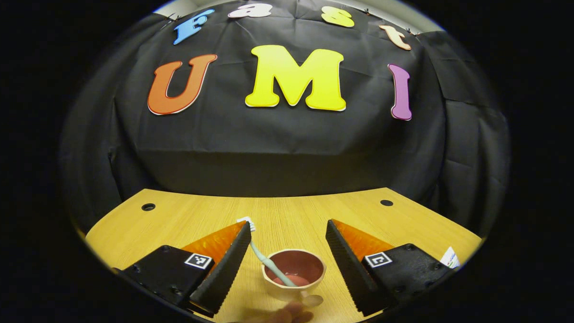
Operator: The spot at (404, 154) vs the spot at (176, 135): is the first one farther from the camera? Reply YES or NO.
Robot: YES
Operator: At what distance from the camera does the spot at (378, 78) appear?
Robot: around 44.2 centimeters
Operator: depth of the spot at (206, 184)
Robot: around 48.3 centimeters
